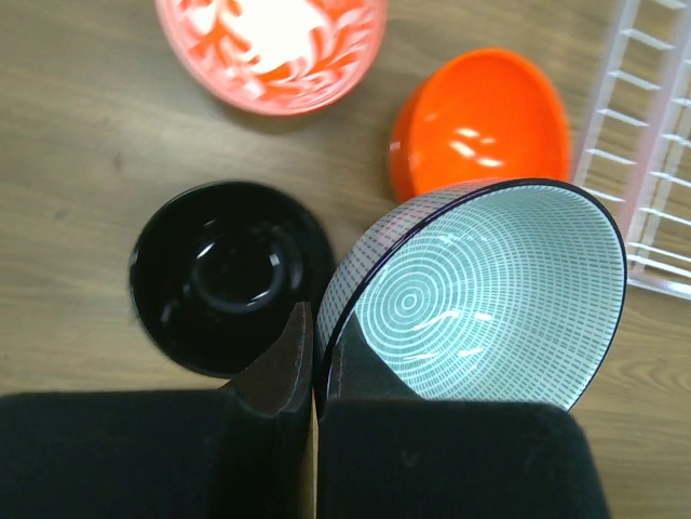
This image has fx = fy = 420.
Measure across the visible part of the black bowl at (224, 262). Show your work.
Physical span ≈ 10.8 cm
Opposite edges: (148, 333), (301, 206)
Span in pixels = √((301 − 148)² + (333 − 206)²) = 199 px
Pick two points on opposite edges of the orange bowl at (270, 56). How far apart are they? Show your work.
Physical span ≈ 10.0 cm
Opposite edges: (178, 57), (374, 57)
Span in pixels = 374 − 178 = 196 px
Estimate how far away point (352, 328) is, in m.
0.120
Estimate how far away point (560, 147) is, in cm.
25.7
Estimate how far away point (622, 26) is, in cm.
32.5
